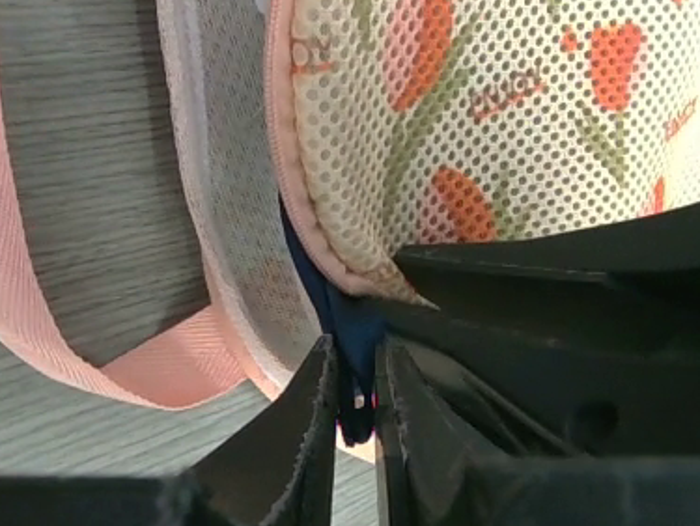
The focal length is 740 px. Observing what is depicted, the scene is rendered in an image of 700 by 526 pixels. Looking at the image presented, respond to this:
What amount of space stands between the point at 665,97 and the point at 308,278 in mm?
109

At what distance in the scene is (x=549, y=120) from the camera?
179 millimetres

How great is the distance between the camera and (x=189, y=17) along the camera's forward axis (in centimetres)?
15.8

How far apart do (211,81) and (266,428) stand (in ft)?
0.304

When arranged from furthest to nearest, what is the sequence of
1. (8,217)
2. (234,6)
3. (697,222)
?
(234,6) → (8,217) → (697,222)

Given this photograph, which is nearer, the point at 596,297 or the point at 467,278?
the point at 596,297

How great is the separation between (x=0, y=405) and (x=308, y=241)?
7.3cm

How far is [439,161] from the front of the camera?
0.554 feet

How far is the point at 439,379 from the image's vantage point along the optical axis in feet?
0.465

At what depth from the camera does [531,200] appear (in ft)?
0.595

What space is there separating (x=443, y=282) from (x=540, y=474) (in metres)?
0.130

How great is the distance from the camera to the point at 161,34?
15.9 centimetres

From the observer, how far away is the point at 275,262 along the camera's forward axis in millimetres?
174

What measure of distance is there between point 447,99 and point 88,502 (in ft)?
0.474

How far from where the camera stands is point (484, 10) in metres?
0.163

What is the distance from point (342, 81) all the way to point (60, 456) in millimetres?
103

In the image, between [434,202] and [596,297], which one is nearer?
[596,297]

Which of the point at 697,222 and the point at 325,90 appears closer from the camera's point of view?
the point at 697,222

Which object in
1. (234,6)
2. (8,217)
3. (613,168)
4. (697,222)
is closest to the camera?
(697,222)

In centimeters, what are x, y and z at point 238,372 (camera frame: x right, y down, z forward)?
(-2.8, 2.7, 18.4)

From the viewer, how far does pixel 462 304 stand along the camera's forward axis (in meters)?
0.164

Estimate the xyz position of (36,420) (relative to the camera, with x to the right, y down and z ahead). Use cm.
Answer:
(-6.8, 3.4, 16.1)

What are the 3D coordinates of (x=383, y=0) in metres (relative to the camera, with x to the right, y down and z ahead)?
(0.007, -0.053, 0.149)
